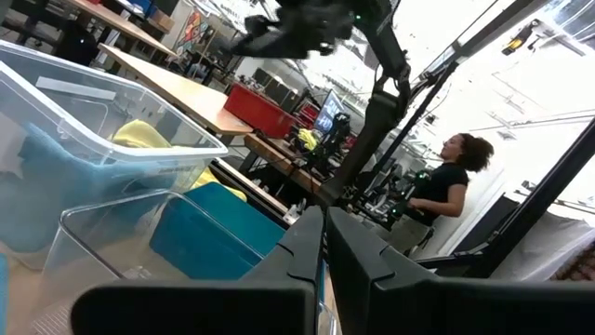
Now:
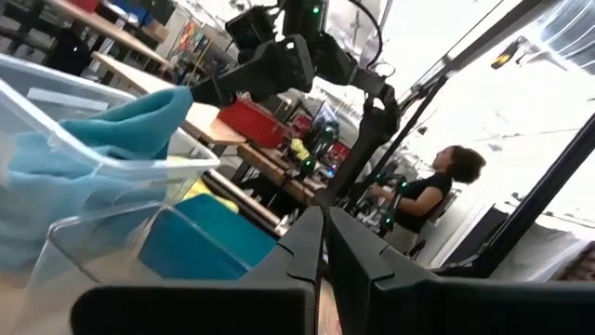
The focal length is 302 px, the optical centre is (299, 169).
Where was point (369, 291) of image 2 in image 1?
on the gripper
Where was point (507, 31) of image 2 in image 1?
[519, 15]
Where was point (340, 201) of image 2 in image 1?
[348, 189]
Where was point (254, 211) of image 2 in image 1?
[262, 200]
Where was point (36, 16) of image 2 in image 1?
[43, 8]
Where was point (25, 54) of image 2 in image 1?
[33, 46]
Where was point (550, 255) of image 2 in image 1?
[561, 244]
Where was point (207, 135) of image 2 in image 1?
[215, 125]
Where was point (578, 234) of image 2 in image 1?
[591, 223]
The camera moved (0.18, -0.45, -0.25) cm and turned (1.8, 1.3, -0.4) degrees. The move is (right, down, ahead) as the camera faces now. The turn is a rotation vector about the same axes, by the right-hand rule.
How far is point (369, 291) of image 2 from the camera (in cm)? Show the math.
Same point in image 1: it moves with the camera, so can't triangulate
Depth by eye: about 6.1 cm
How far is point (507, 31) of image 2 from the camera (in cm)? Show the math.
Same point in image 1: (519, 15)
Lens distortion: small
With the camera's turn undone = (519, 15) rotated by (-1.8, -1.3, 0.4) degrees = (506, 31)
Shift in x = 506 - 507 = -1 px, too small to triangulate
Depth by eye: about 200.4 cm
